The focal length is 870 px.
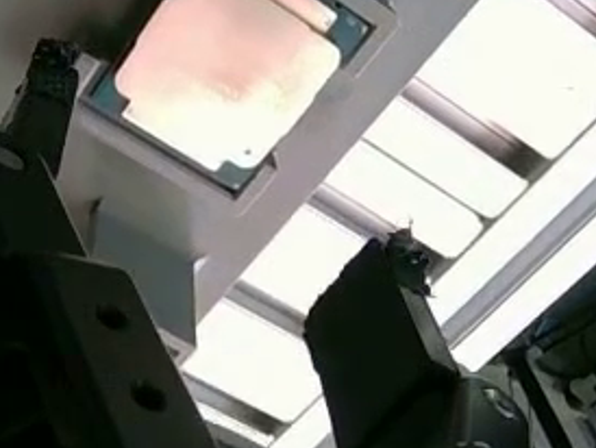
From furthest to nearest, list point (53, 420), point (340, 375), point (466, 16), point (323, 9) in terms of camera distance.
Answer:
point (466, 16) > point (323, 9) > point (340, 375) > point (53, 420)

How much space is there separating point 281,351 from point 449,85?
0.098 meters

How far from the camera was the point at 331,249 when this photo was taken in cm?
26.1

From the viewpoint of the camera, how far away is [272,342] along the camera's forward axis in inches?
10.88

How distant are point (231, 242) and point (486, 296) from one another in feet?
0.275

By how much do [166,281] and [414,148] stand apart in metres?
0.078

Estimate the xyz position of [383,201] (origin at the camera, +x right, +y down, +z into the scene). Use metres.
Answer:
(0.024, -0.006, 0.255)

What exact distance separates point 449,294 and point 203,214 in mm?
83

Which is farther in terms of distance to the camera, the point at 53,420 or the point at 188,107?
the point at 188,107

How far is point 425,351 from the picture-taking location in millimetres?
131

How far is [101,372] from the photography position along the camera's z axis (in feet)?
0.249

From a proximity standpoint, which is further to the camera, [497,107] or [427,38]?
[497,107]

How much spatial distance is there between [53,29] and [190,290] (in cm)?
7.7

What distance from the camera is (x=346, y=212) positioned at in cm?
25.6

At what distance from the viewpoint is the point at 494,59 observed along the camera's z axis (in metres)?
0.236

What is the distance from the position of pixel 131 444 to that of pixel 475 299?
218 millimetres

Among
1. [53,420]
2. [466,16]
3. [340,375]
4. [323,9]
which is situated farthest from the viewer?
[466,16]

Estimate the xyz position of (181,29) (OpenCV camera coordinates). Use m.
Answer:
(-0.027, -0.045, 0.198)

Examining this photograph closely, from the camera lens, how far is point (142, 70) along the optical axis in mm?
202

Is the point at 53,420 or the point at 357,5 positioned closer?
the point at 53,420

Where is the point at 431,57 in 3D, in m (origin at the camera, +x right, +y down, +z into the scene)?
(0.033, -0.043, 0.232)

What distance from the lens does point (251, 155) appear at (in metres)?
0.217

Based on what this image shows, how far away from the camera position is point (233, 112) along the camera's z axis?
21.0cm
